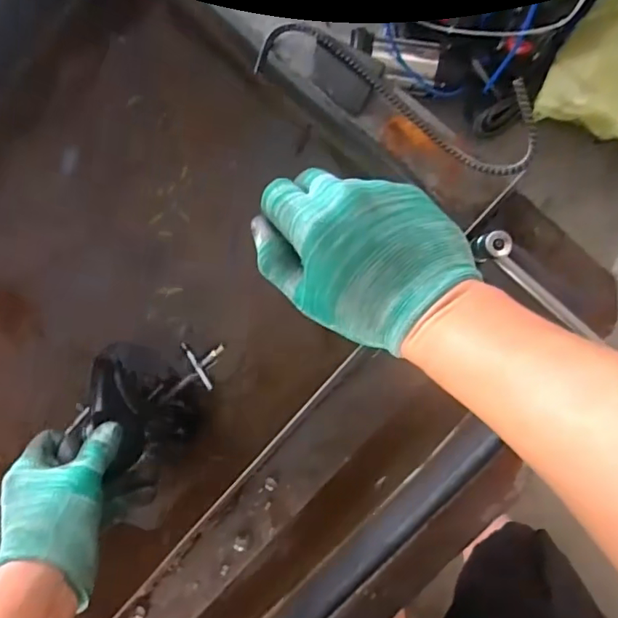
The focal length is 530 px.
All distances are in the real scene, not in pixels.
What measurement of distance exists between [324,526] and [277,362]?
21.0 centimetres

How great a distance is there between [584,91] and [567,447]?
2.982ft

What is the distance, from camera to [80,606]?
371 millimetres

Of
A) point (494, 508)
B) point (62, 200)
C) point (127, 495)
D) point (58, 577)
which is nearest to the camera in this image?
point (58, 577)

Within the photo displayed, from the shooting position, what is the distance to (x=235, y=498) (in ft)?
1.317

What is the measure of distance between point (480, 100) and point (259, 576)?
0.924 m

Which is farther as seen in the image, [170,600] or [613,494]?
[170,600]

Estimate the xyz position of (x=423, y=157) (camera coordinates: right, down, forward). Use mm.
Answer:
(80, -107, 373)

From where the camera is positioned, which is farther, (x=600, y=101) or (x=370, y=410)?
(x=600, y=101)

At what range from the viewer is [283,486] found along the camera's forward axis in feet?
1.313

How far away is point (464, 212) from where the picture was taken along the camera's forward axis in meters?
0.381

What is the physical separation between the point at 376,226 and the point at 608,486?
165 millimetres

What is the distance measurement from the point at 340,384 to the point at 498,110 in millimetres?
854

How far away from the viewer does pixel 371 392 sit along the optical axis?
0.384 metres

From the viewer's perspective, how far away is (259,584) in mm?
582

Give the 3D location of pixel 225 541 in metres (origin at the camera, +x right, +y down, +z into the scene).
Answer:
(-0.064, 0.178, 0.406)

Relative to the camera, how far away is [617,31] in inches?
34.19

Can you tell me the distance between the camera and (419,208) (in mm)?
309

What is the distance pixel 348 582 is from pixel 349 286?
26.1cm

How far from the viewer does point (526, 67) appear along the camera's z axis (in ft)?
3.348

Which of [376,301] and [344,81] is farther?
[344,81]

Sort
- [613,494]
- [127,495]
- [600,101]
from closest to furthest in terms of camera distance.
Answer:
1. [613,494]
2. [127,495]
3. [600,101]

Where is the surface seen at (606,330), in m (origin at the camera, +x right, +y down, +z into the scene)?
(0.206, 0.015, 0.369)
